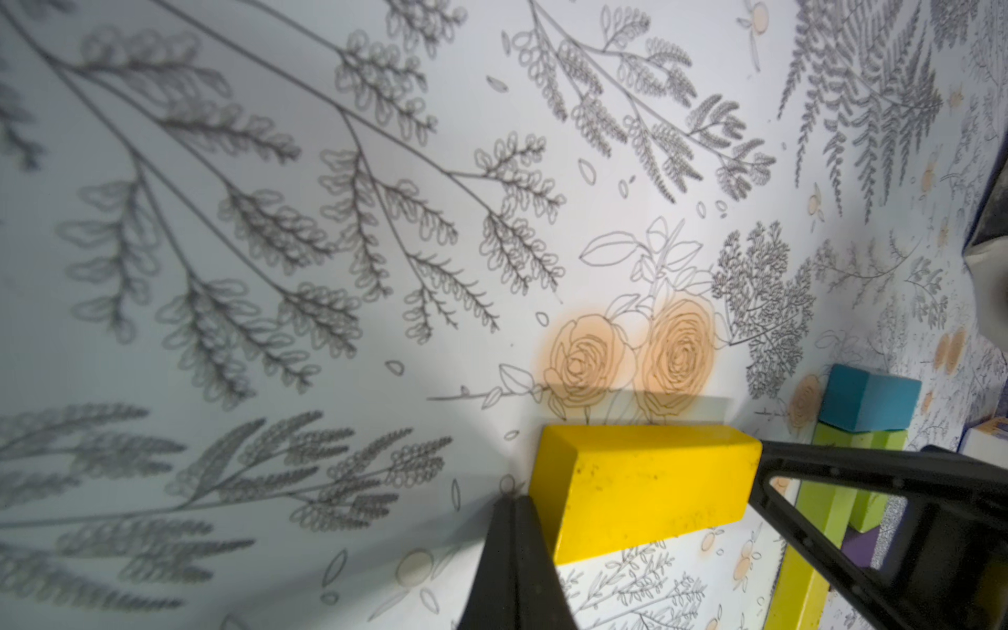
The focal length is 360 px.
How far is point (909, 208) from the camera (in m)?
0.195
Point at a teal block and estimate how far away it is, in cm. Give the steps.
Location: (868, 403)
Edges: (863, 433), (875, 373)
Size in the image = sqrt((875 - 863)^2 + (433 - 373)^2) = 61 px
Actual size ≈ 3.0 cm
Distance = focal length * actual size / size in the image = 360 * 3.0 / 61 = 17.7 cm
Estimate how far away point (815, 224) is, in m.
0.149
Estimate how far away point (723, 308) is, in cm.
12.8
